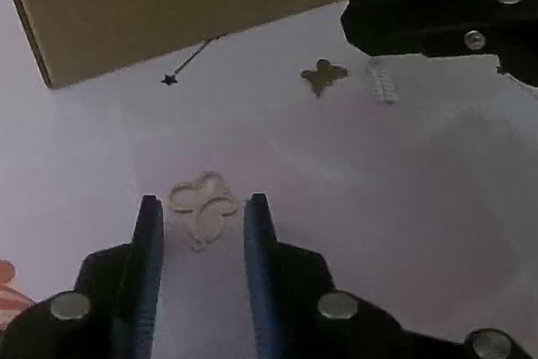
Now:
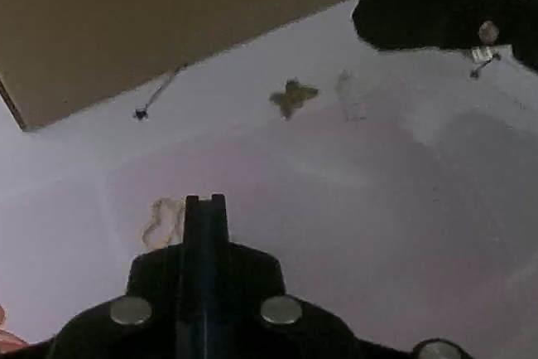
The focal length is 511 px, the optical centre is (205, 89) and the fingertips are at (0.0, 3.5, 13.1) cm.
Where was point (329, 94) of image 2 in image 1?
[360, 76]
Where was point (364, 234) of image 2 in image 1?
[391, 219]
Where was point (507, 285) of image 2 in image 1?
[525, 286]
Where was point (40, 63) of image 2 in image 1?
[73, 18]
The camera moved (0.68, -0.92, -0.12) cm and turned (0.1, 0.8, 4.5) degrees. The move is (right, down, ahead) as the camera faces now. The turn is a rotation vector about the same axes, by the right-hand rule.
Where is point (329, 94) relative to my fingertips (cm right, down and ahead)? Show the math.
Same point in image 1: (360, 76)
Lens distortion: small
Corrected for the turn = (360, 76) rotated by (-0.1, -0.8, -4.5) degrees = (351, 65)
Parallax in y = 65 - 94 = -29 px
Pixels from centre = 65 - 89 = -24 px
Depth = (focal length * move down - pixels from centre * move ahead) / parallax = (511 * (-0.92) - (-24) * (-0.12)) / (-29) = (-470.12 - 2.88) / (-29) = -473 / (-29) = 16.3 cm
Right of the camera = (x - centre x) * depth / focal length = (329 - 205) * 16.3 / 511 = 4.0 cm
Down from the camera = (y - centre y) * depth / focal length = (94 - 89) * 16.3 / 511 = 0.2 cm
Offset = (right, down, depth) - fingertips = (4.0, 0.2, 16.3) - (0.0, 3.5, 13.1) = (4.0, -3.3, 3.2) cm
Would closing now pinch that exact spot? no
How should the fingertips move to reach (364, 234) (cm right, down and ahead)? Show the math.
Same point in image 1: (391, 219)
Lens distortion: noticeable, but triangulation still works here
Corrected for the turn = (391, 219) rotated by (-0.1, -0.8, -4.5) degrees = (393, 205)
Parallax in x = 393 - 364 = 29 px
Pixels from centre = 393 - 205 = 188 px
Depth = (focal length * move right - pixels from centre * move ahead) / parallax = (511 * 0.68 - 188 * (-0.12)) / 29 = (347.48 - (-22.56)) / 29 = 370.04 / 29 = 12.8 cm
Right of the camera ≈ 4.3 cm
Down from the camera ≈ 3.9 cm
Offset = (right, down, depth) - fingertips = (4.3, 3.9, 12.8) - (0.0, 3.5, 13.1) = (4.3, 0.4, -0.3) cm
Would closing now pinch that exact spot? maybe
